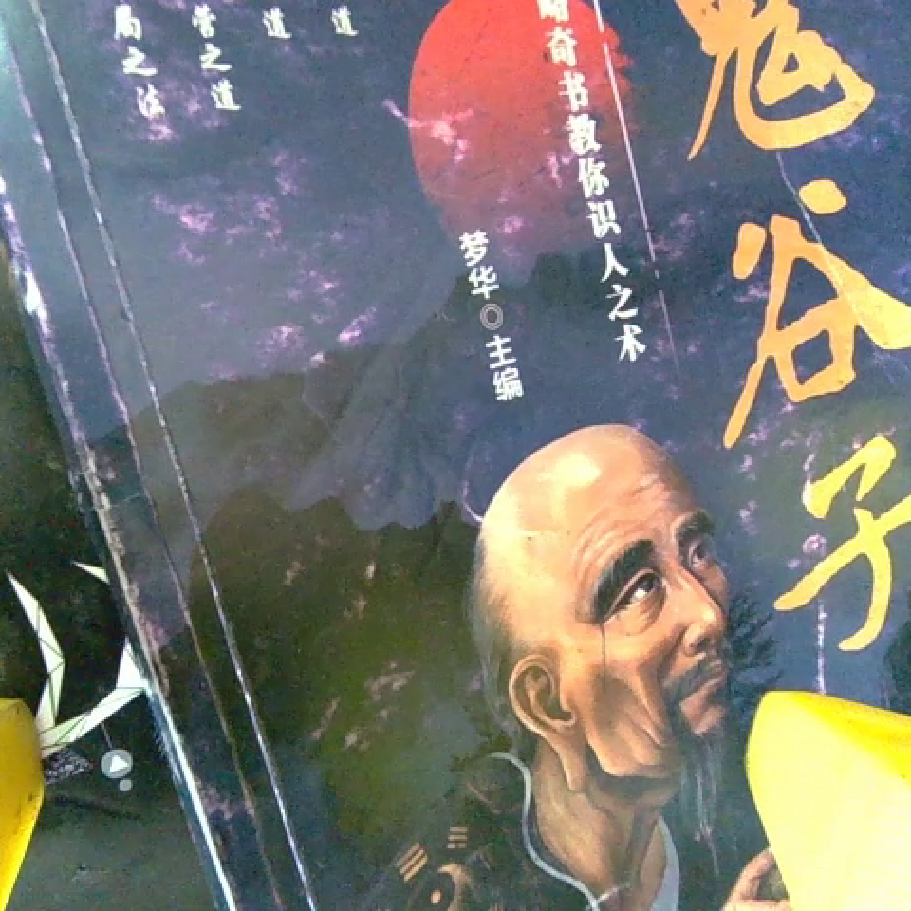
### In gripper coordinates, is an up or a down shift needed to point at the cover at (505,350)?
up

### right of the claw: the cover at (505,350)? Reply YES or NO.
YES

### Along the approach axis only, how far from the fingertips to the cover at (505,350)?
20mm

